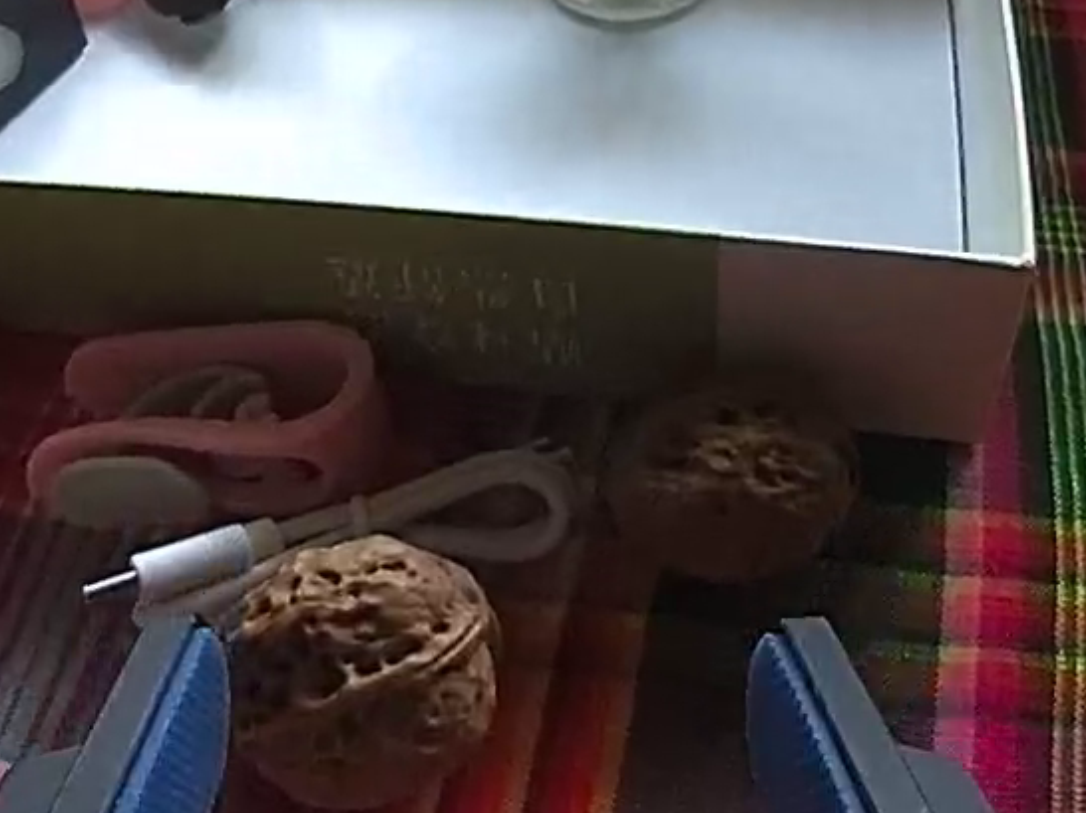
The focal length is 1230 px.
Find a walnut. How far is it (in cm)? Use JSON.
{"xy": [359, 641], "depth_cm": 12.2}
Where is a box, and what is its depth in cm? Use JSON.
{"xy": [788, 175], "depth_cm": 19.1}
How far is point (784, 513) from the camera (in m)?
0.13
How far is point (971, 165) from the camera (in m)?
0.18
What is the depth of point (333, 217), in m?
0.15
